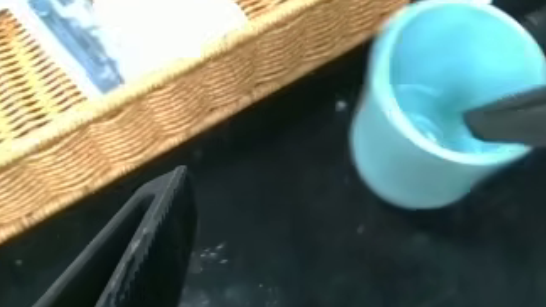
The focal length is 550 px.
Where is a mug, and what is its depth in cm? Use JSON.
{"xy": [457, 56], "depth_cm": 26.8}
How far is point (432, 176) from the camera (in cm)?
24.1
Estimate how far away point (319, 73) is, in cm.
34.0
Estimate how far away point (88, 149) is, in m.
0.274
